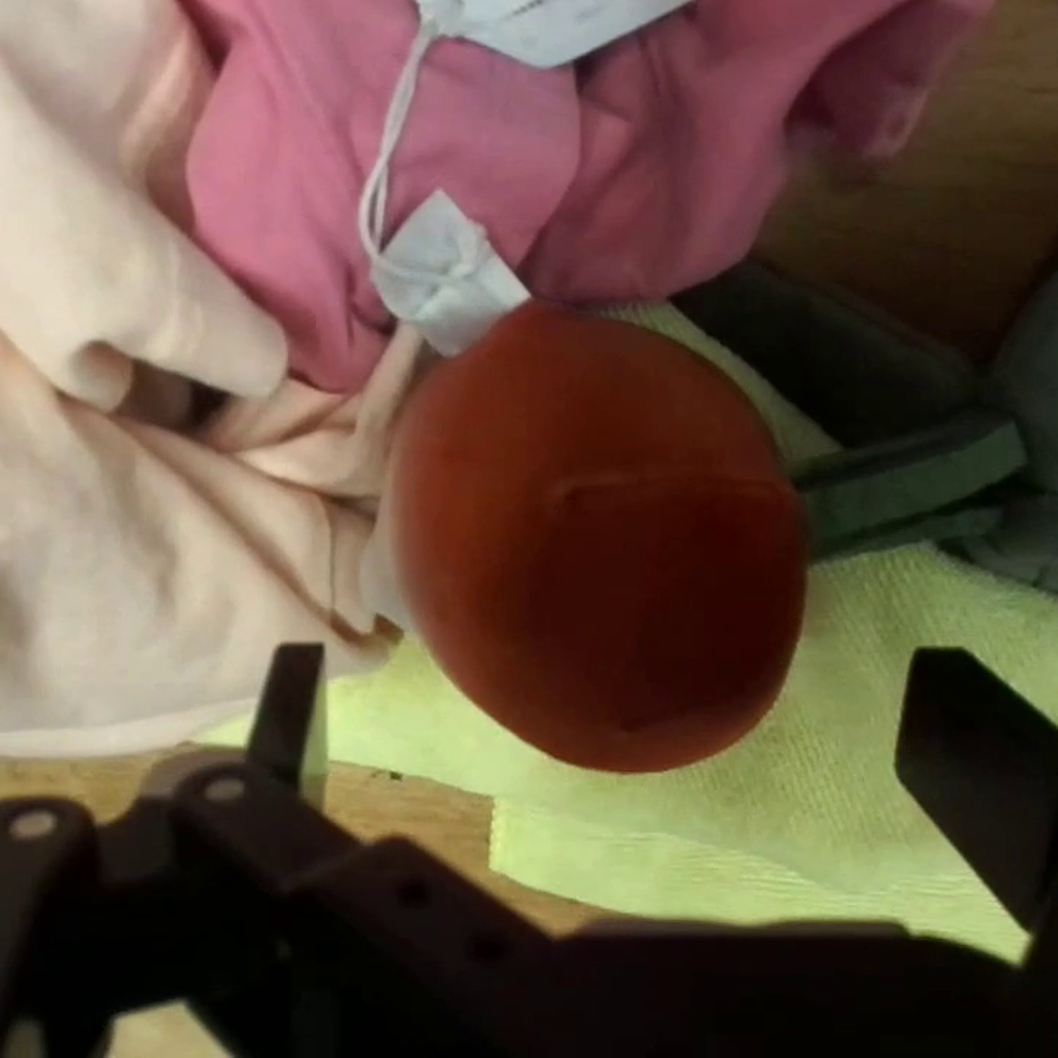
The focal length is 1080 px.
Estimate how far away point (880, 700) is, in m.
0.208
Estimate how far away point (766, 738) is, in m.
0.219
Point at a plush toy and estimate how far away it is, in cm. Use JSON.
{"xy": [601, 545], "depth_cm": 15.8}
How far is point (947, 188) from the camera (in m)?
0.220
